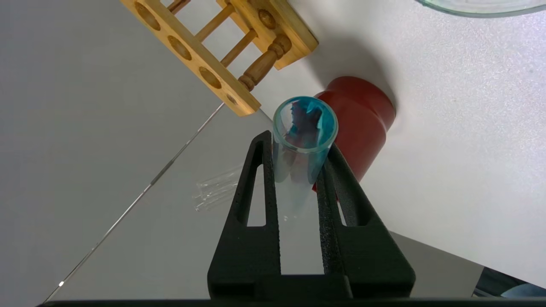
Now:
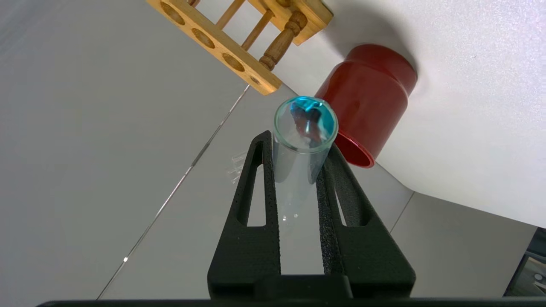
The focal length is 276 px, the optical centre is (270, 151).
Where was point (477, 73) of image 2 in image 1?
[455, 116]
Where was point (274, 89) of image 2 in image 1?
[251, 111]
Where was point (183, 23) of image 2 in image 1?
[159, 28]
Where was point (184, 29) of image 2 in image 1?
[159, 36]
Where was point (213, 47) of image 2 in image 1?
[190, 58]
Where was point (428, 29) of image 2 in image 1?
[412, 68]
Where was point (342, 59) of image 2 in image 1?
[322, 88]
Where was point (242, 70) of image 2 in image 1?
[219, 87]
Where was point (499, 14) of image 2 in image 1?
[483, 61]
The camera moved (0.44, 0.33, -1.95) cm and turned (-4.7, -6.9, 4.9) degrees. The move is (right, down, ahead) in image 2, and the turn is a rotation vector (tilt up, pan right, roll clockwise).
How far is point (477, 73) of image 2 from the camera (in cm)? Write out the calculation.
Same point in image 1: (455, 116)
Lens distortion: small
Without the rotation = (455, 116) rotated by (4.7, 6.9, -4.9) degrees = (506, 69)
Disparity in x = 506 - 477 = 29 px
Pixels from centre = 506 - 270 = 236 px
Depth = (focal length * move right - pixels from centre * move ahead) / disparity = (276 * 0.44 - 236 * (-1.95)) / 29 = (121.44 - (-460.2)) / 29 = 581.64 / 29 = 20.1 cm
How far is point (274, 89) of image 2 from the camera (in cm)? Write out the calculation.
Same point in image 1: (251, 111)
Lens distortion: small
Without the rotation = (251, 111) rotated by (4.7, 6.9, -4.9) degrees = (280, 88)
Disparity in x = 280 - 274 = 6 px, too small to triangulate
Depth ≈ 23.1 cm
